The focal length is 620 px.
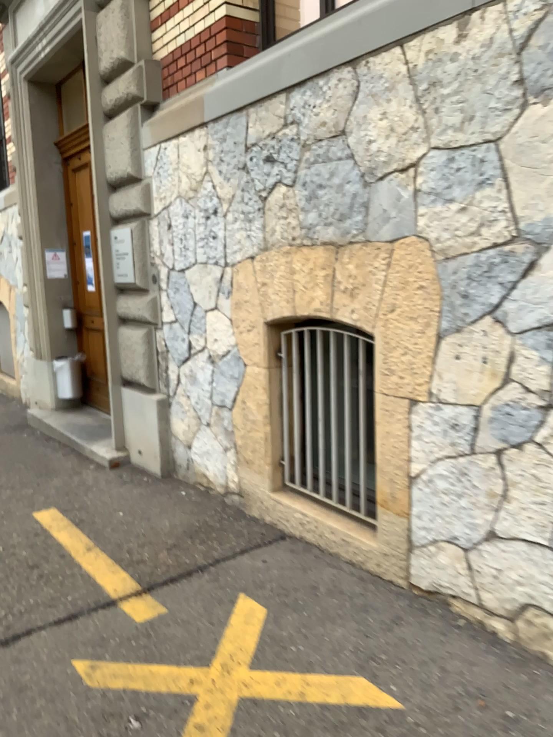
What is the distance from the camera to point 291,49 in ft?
9.90

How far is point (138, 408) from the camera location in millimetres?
4750

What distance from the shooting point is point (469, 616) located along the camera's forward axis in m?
2.49

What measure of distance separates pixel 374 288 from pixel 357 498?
1359 mm

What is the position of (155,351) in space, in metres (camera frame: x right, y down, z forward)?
(-0.89, -0.07, 4.59)

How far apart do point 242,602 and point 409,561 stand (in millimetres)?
746

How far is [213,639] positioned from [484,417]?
1397 millimetres

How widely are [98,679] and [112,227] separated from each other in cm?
355

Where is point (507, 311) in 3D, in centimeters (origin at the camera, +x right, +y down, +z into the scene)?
(81, -17, 218)

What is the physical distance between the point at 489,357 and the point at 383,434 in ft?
2.22

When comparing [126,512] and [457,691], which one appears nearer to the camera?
[457,691]

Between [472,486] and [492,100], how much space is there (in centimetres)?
141

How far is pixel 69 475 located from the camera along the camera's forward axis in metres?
4.90

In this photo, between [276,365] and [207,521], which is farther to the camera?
[207,521]

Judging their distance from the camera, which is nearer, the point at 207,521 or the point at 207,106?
the point at 207,106

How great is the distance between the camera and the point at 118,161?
4801mm

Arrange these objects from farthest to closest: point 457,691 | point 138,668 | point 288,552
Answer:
point 288,552 → point 138,668 → point 457,691

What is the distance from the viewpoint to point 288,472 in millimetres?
3623

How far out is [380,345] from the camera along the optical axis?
2717 millimetres

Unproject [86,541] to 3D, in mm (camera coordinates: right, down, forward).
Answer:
(-1068, 1023, 3508)

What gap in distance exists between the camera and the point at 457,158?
229 centimetres

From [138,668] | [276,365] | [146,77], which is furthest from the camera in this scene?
[146,77]

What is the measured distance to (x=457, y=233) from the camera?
91.3 inches
